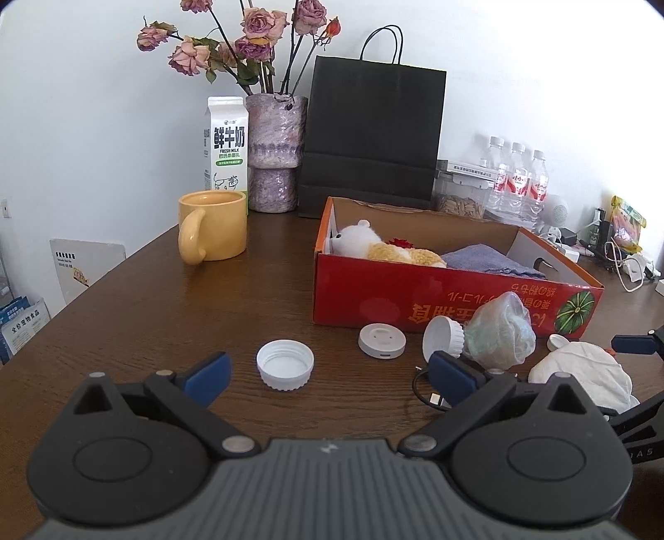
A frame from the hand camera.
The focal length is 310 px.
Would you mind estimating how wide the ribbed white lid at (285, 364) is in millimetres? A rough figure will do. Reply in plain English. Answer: Something like 41 mm.
